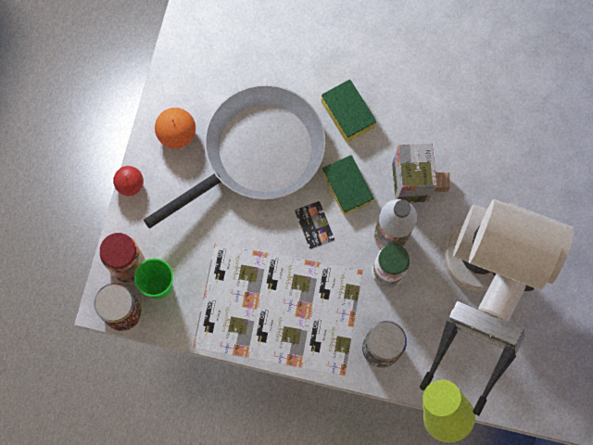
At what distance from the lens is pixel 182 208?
6.678ft

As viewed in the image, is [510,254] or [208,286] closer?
[510,254]

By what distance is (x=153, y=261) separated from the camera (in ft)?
6.32

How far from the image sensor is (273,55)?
6.958ft

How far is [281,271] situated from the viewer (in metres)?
2.00

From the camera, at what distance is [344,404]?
271.0 centimetres

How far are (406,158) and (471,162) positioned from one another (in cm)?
18.9

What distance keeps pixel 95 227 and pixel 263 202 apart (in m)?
0.92

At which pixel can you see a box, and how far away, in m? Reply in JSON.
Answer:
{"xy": [414, 172], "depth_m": 1.939}

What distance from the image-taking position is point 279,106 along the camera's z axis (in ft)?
6.85

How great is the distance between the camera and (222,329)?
6.479ft

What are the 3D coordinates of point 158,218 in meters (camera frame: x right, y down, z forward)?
(-0.264, -0.008, 1.958)

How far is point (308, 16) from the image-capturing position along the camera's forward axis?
2.14 m

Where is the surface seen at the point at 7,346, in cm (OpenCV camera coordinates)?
(-77.3, 33.1, 273.7)

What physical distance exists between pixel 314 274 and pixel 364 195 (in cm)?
18.6

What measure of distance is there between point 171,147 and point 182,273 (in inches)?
9.84

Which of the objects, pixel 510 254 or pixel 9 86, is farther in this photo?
pixel 9 86

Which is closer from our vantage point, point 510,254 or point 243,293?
point 510,254

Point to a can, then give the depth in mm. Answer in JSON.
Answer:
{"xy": [384, 344], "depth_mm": 1862}
